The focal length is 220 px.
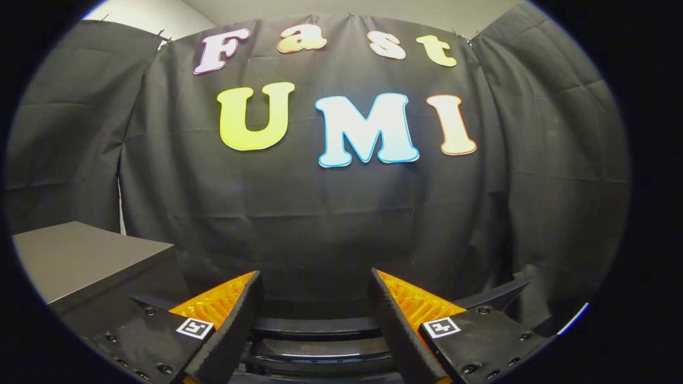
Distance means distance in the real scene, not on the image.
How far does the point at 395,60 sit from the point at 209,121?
85.4cm

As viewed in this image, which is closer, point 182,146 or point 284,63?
point 182,146

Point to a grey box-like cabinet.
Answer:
(85, 261)

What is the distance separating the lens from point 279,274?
2.364 feet

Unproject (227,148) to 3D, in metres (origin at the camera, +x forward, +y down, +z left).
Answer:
(0.730, -0.193, 0.435)

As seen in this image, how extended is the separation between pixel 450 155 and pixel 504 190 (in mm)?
296

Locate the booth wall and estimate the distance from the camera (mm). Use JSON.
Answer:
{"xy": [314, 209], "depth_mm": 737}

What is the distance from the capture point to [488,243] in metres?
0.738

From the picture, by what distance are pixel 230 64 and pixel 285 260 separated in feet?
3.294

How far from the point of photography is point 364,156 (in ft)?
2.409

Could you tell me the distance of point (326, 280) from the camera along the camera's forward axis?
0.731 m

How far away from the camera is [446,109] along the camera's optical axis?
74.5cm

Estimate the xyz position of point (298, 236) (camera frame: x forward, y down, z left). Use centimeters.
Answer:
(73.0, 18.1, 14.9)

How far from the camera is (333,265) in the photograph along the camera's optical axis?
73.2cm

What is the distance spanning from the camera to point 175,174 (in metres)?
0.658

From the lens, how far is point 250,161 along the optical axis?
0.736m

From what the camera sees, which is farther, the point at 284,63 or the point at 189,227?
the point at 284,63

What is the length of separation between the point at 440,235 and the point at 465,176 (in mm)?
277
